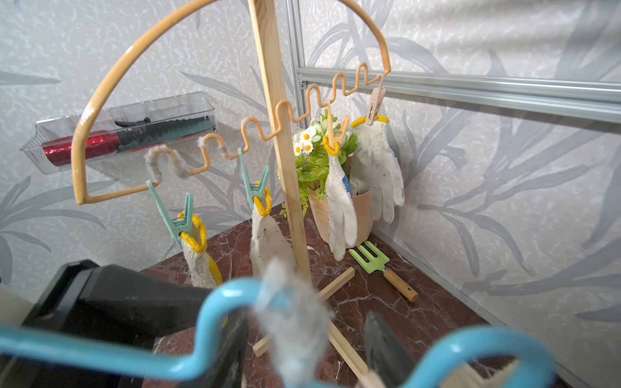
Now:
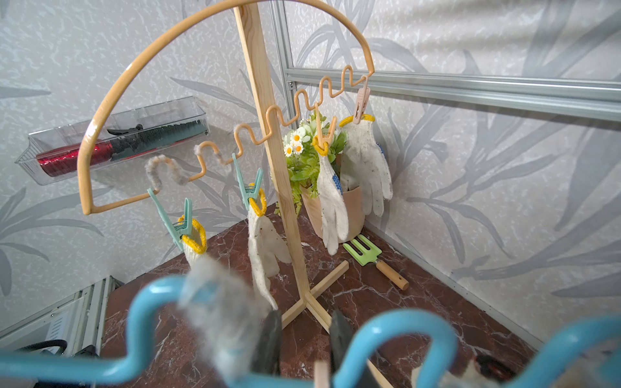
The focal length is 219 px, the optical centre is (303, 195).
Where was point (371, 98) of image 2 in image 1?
[385, 100]
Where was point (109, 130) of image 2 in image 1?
[116, 122]
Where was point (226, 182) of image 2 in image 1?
[232, 180]
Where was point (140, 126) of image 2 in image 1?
[147, 119]
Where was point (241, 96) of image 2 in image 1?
[251, 94]
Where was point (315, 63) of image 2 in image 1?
[328, 63]
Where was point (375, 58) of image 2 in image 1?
[392, 58]
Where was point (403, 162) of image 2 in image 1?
[416, 167]
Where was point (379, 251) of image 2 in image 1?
[387, 259]
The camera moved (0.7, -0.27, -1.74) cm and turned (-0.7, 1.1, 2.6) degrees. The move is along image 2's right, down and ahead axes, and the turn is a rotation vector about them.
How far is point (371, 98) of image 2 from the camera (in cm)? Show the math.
Same point in image 1: (385, 100)
Lens distortion: small, but non-square pixels can throw off triangulation
Estimated depth ≈ 50.9 cm
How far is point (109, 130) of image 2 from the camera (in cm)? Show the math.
Same point in image 1: (116, 122)
Lens distortion: small
Without the rotation = (116, 122) rotated by (0.7, -1.1, -2.6) degrees = (105, 127)
Parallax in x = 105 − 109 = -4 px, too small to triangulate
Estimated depth ≈ 52.9 cm
